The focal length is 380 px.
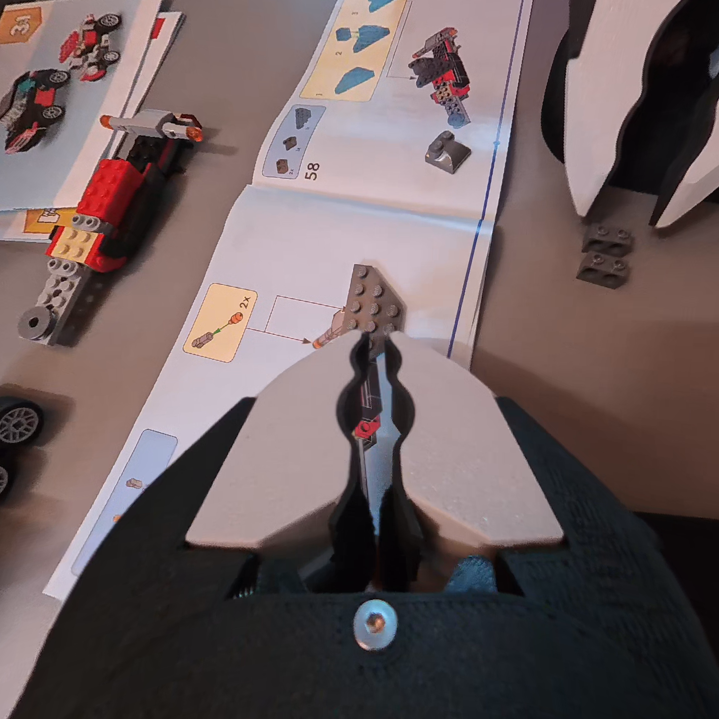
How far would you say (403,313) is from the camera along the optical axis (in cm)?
16.5

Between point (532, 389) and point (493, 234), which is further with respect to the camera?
point (493, 234)

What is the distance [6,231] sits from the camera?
220mm

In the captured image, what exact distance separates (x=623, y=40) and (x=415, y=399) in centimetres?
14.0

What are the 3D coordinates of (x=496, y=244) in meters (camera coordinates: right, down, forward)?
(0.064, -0.052, 0.172)

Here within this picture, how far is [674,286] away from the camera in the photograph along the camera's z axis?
0.151 meters

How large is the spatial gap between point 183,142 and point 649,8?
0.721 feet

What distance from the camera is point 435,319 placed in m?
0.161

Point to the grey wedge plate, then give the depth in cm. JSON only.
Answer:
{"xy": [375, 301], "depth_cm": 16.7}

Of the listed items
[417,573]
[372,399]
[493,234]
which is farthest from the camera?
[493,234]

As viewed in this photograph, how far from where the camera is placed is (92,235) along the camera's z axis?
18.7cm

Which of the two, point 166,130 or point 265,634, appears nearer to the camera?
point 265,634

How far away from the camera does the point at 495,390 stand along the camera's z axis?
0.147 m

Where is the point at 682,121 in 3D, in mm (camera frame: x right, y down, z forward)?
(139, -102, 157)

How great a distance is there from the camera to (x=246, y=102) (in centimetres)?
23.4

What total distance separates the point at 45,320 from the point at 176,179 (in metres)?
0.100

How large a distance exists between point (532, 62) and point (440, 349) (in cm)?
18.3

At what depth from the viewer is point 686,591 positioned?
99 mm
